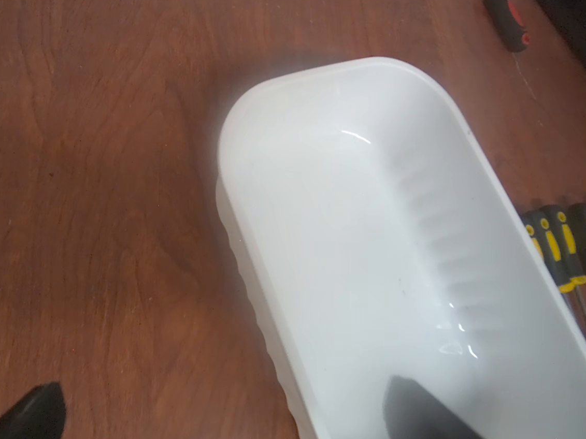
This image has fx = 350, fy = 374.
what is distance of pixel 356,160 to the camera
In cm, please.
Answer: Around 27.7 centimeters.
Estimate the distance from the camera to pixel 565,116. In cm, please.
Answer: Around 39.8 centimeters.
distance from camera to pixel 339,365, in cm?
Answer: Around 23.8 centimeters.
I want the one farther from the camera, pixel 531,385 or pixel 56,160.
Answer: Pixel 531,385.
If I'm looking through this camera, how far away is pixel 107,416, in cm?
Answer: Around 18.1 centimeters.
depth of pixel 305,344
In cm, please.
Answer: Around 23.2 centimeters.
